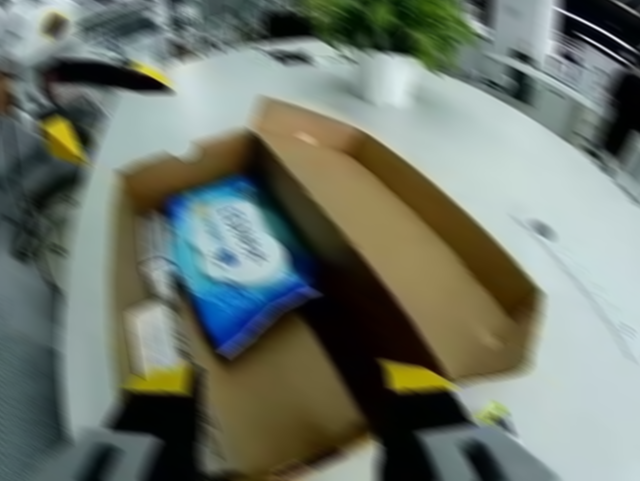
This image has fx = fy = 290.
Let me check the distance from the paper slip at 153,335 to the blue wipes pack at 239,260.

105 millimetres.

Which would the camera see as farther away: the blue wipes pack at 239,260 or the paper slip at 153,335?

The blue wipes pack.

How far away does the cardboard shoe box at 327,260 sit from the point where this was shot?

214 millimetres.

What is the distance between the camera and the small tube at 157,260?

236 millimetres.

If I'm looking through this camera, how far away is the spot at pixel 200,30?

4028 millimetres.

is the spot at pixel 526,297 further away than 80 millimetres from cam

Yes.

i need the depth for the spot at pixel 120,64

190 millimetres.

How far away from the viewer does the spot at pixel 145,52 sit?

1521 millimetres.

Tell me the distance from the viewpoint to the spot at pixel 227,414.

176 millimetres.

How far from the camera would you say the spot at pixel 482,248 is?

250 millimetres.

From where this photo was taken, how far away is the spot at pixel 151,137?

499 millimetres.

